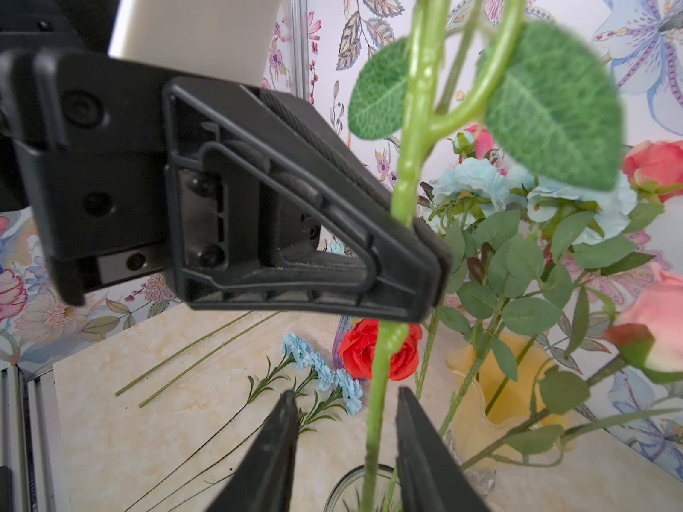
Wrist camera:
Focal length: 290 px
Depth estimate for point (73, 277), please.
Approximately 81 millimeters
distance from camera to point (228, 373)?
Approximately 598 millimeters
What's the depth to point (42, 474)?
Approximately 472 millimeters
